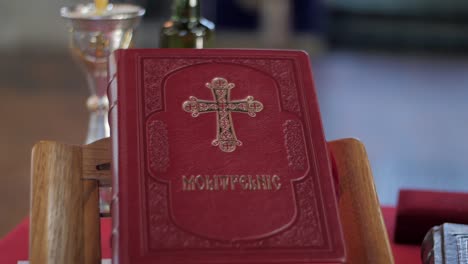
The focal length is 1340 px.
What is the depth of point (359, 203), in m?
1.111
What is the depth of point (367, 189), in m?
1.122
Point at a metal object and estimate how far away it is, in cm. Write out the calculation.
Location: (96, 58)
Edges: (100, 12), (102, 212)
Size in pixels = sqrt((102 - 100)^2 + (212 - 12)^2) = 200 px
Physical size ≈ 21.0 cm
Depth = focal length * physical size / size in pixels = 1340 * 21.0 / 200 = 140.7 cm
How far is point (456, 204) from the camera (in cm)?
135.6
